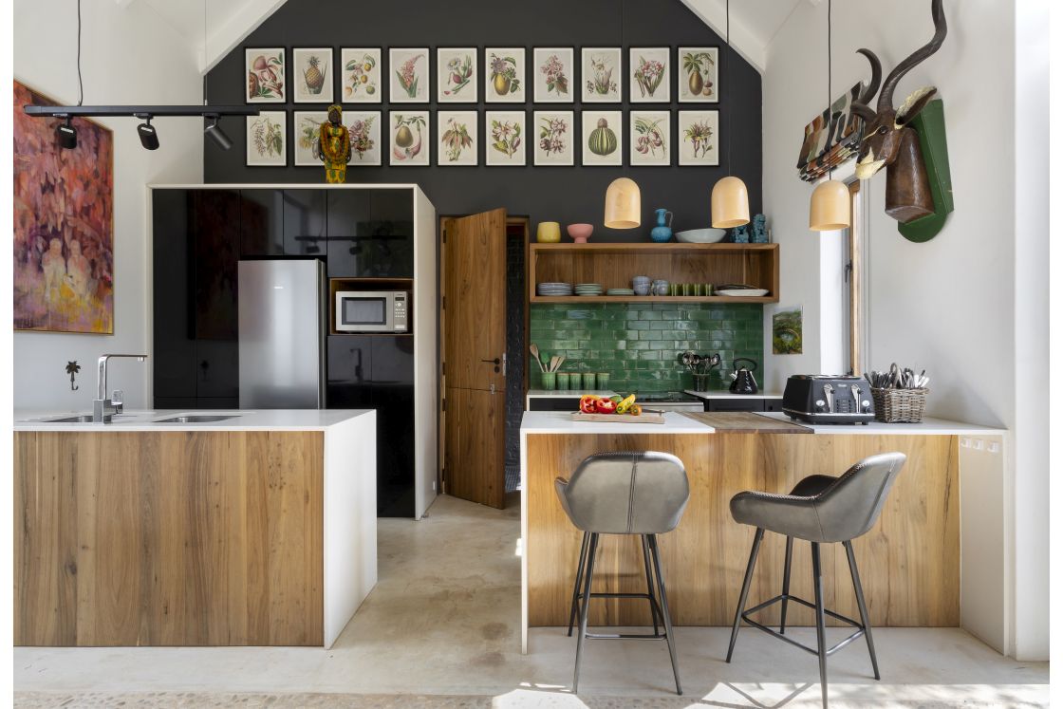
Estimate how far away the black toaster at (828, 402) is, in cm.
260.7
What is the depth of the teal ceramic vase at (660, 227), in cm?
482.0
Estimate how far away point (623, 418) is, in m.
2.646
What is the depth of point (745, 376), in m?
4.551
